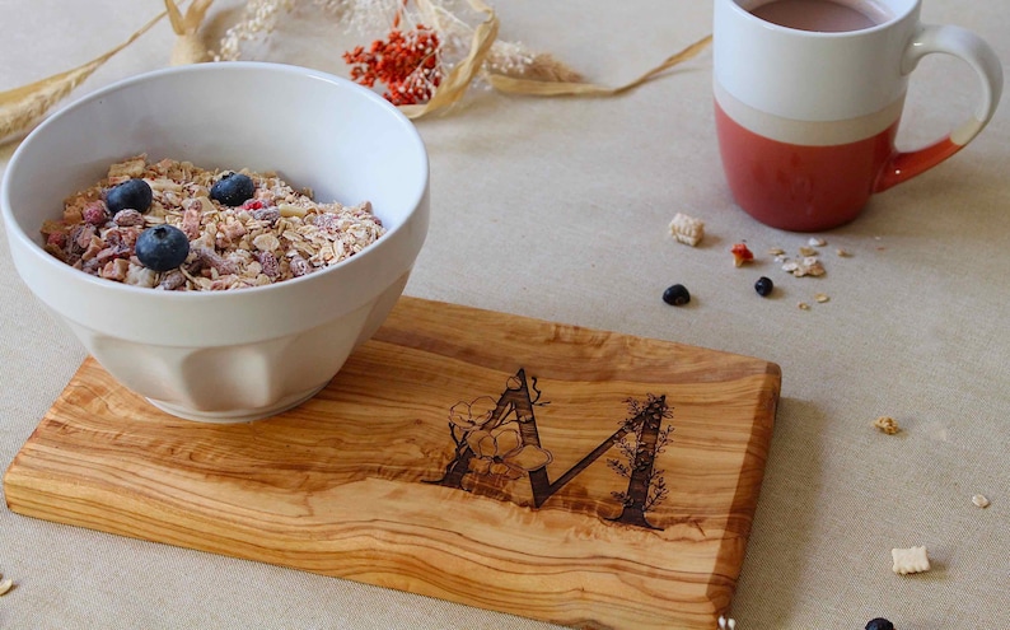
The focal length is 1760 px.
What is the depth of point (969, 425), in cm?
62.9
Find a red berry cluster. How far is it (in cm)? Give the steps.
Position in the image: (400, 65)
Edges: (344, 60), (438, 65)
Size in pixels = sqrt((438 - 344)^2 + (65 - 60)^2) = 94 px
True size ≈ 4.3 cm
Depth = focal length * true size / size in pixels = 1760 * 4.3 / 94 = 80.5 cm
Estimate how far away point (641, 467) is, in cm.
59.7
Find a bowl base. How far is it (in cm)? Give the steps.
Position in the image: (237, 413)
Edges: (148, 401), (326, 385)
Size in pixels = sqrt((326 - 148)^2 + (401 - 385)^2) = 179 px
True size ≈ 6.2 cm
Depth = focal length * true size / size in pixels = 1760 * 6.2 / 179 = 61.0 cm
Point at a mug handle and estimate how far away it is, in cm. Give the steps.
Position in the image: (969, 126)
Edges: (884, 190), (972, 33)
Size in pixels = sqrt((972 - 884)^2 + (190 - 33)^2) = 180 px
True size ≈ 7.0 cm
Depth = focal length * true size / size in pixels = 1760 * 7.0 / 180 = 68.4 cm
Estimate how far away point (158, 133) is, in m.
0.641
